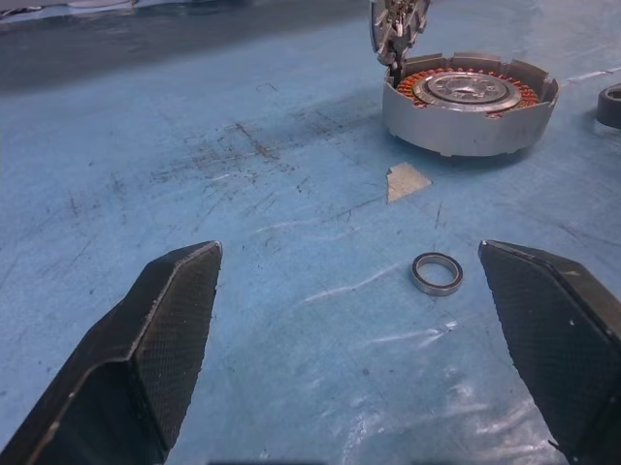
How far off is the spot at (481, 188) from the spot at (592, 392) (centimetres)? 14.6
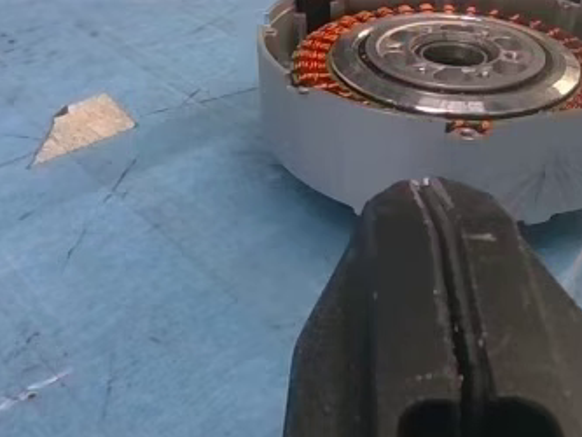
How far off is the spot at (196, 224) from the motor housing @ (453, 95) (centimetres)? 6.3
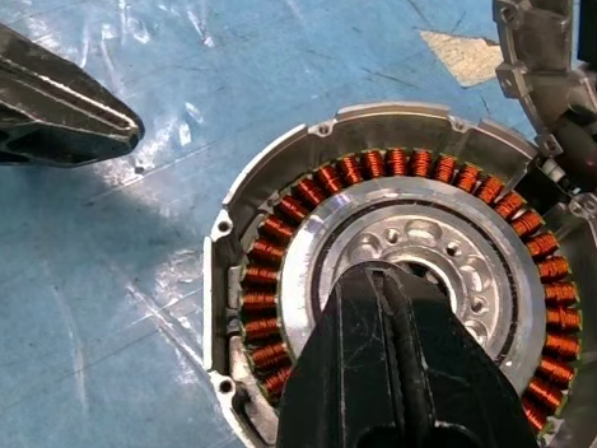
How far off is the motor housing @ (250, 309) from the spoked rotor @ (438, 239) (centimetres)? 4.7
